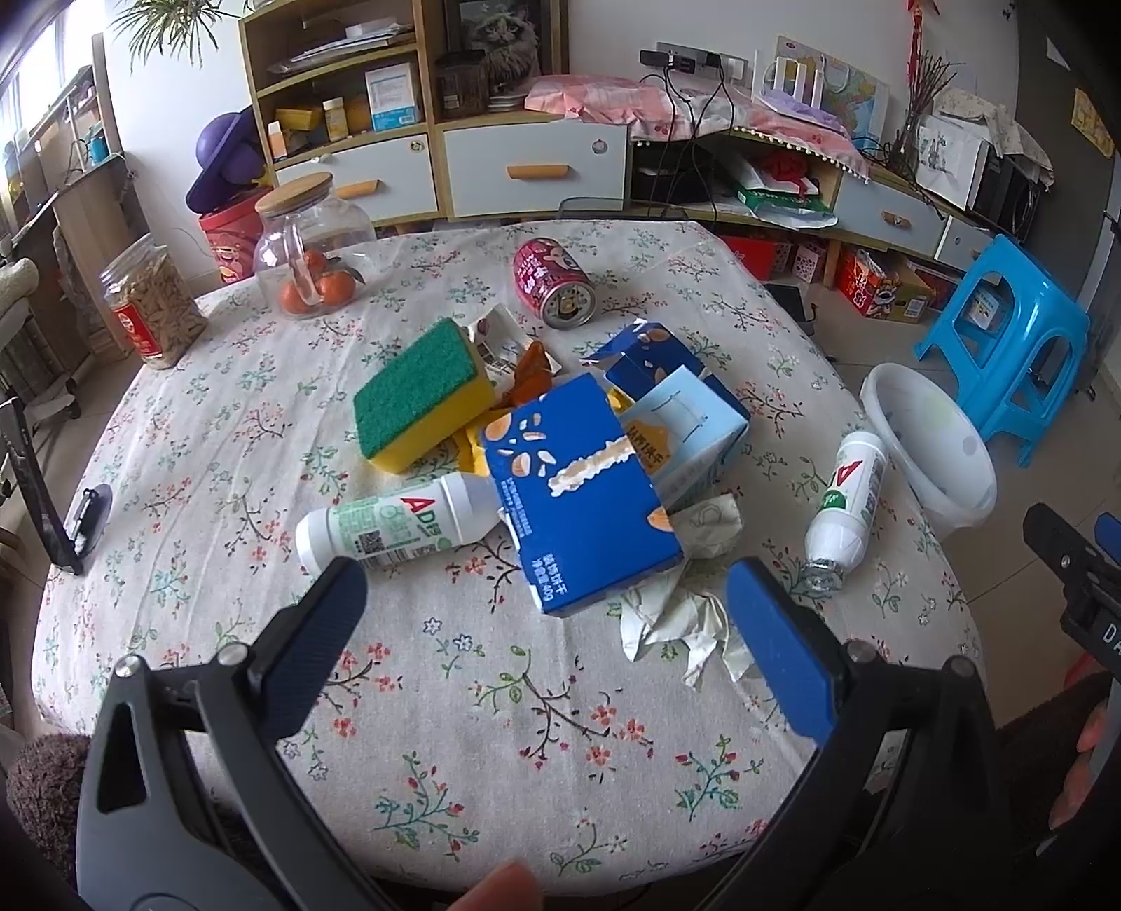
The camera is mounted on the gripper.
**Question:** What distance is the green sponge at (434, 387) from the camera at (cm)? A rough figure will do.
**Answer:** About 23 centimeters

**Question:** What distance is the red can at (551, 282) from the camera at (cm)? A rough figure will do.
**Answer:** About 32 centimeters

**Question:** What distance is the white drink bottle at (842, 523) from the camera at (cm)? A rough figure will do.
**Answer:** About 18 centimeters

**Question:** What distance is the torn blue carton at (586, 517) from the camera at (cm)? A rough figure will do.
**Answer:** About 16 centimeters

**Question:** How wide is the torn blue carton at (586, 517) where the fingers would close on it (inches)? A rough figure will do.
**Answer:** About 2 inches

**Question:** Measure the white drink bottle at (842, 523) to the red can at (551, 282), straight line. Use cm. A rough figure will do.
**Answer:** About 26 centimeters

